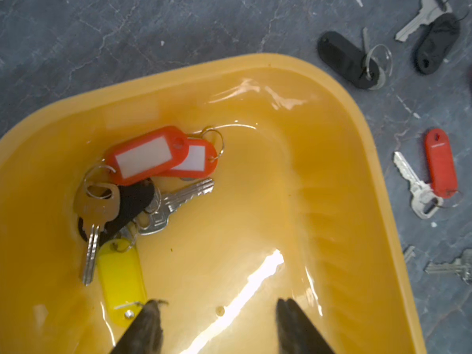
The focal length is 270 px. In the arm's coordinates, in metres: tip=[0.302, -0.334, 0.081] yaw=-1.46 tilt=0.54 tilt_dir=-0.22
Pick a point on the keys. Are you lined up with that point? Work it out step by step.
Keys: pixel (138, 192)
Where the gripper would land: (197, 251)
Gap right in the picture ≈ -0.034 m
Gap up in the picture ≈ 0.035 m
Picture right, in the arm's axes = (cos(yaw), sin(yaw)) = (cos(-1.46), sin(-1.46)) = (0.111, -0.994)
Picture up, in the arm's axes = (-sin(yaw), cos(yaw)) = (0.994, 0.111)
Move = gap right · picture right + gap up · picture up = -0.034 · (0.111, -0.994) + 0.035 · (0.994, 0.111) = (0.031, 0.038) m
Goal = tip + move = (0.302, -0.334) + (0.031, 0.038) = (0.333, -0.296) m
Distance to move = √(0.031² + 0.038²) = 0.049 m
Lined up (within 0.02 m)? 0.049 ≥ 0.02, so no
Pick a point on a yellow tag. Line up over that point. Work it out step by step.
Yellow tag: pixel (121, 273)
Where the gripper would land: (197, 251)
Gap right in the picture ≈ -0.044 m
Gap up in the picture ≈ -0.009 m
Picture right, in the arm's axes = (cos(yaw), sin(yaw)) = (cos(-1.46), sin(-1.46)) = (0.111, -0.994)
Picture up, in the arm's axes = (-sin(yaw), cos(yaw)) = (0.994, 0.111)
Move = gap right · picture right + gap up · picture up = -0.044 · (0.111, -0.994) + (-0.009) · (0.994, 0.111) = (-0.014, 0.043) m
Goal = tip + move = (0.302, -0.334) + (-0.014, 0.043) = (0.288, -0.291) m
Distance to move = √((-0.014)² + 0.043²) = 0.045 m
Lined up already (within 0.02 m)? 0.045 ≥ 0.02, so no
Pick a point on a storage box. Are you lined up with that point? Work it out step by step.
Storage box: pixel (6, 270)
Where the gripper would land: (197, 251)
Gap right in the picture ≈ -0.079 m
Gap up in the picture ≈ 0.011 m, ignoring height (the point only appears below the landing spot because of the viewpoint)
Picture right, in the arm's axes = (cos(yaw), sin(yaw)) = (cos(-1.46), sin(-1.46)) = (0.111, -0.994)
Picture up, in the arm's axes = (-sin(yaw), cos(yaw)) = (0.994, 0.111)
Move = gap right · picture right + gap up · picture up = -0.079 · (0.111, -0.994) + 0.011 · (0.994, 0.111) = (0.002, 0.080) m
Goal = tip + move = (0.302, -0.334) + (0.002, 0.080) = (0.304, -0.254) m
Distance to move = √(0.002² + 0.080²) = 0.080 m
Lined up (within 0.02 m)? 0.080 ≥ 0.02, so no
